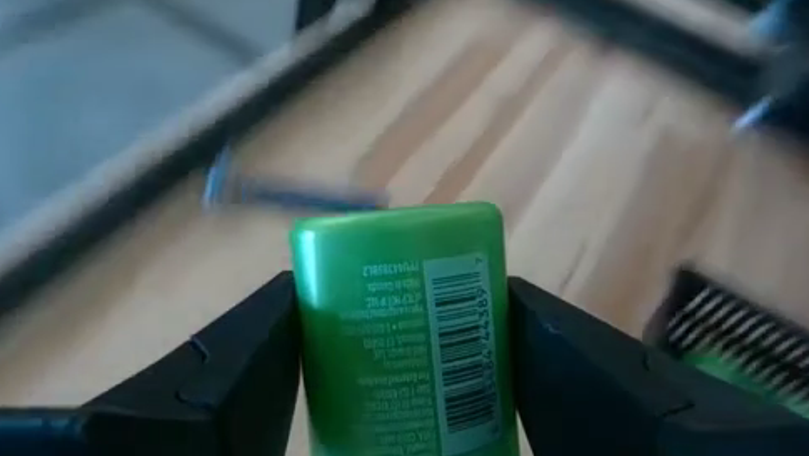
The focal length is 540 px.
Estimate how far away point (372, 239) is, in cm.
8.2
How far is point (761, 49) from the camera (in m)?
0.542
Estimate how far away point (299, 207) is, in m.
0.347
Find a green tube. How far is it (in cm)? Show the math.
Location: (402, 348)
Opposite edges: (304, 371), (507, 355)
Size in pixels = √((507 − 304)² + (371 − 355)²) = 204 px
Real size ≈ 3.3 cm
Distance from the camera = focal length × real size ÷ size in pixels = 540 × 3.3 ÷ 204 = 8.7 cm
